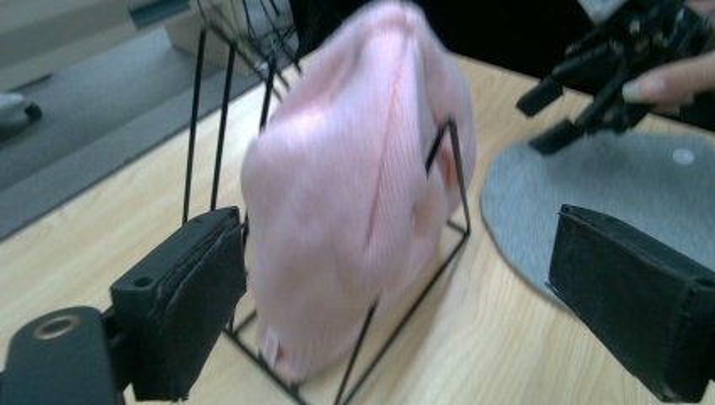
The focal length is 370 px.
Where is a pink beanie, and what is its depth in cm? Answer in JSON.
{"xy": [348, 208], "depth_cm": 13.2}
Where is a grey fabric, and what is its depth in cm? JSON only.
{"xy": [636, 176], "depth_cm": 36.0}
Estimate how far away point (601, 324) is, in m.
0.081
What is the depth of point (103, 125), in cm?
140.5
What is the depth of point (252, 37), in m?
1.806
